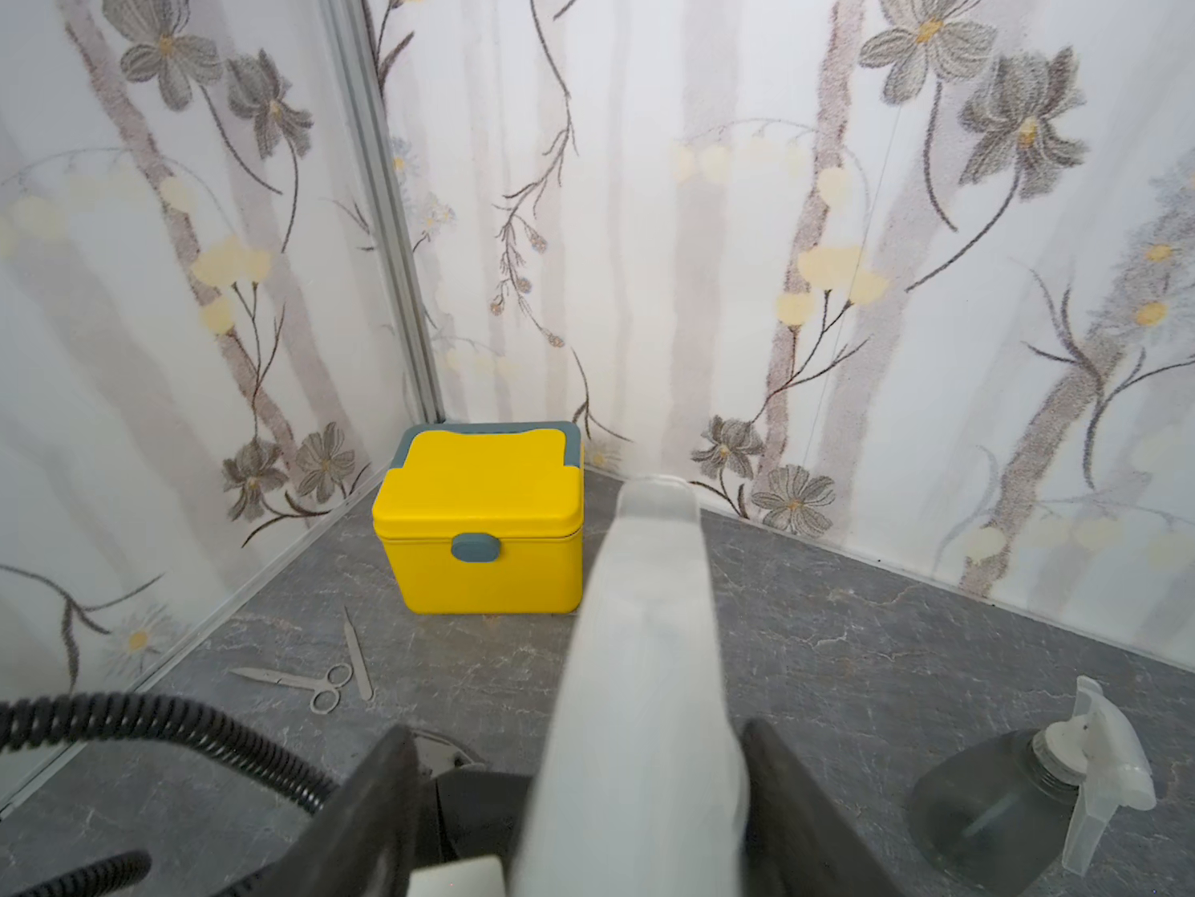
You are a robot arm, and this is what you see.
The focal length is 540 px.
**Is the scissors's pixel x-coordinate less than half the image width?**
Yes.

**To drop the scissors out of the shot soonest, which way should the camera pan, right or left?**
Right.

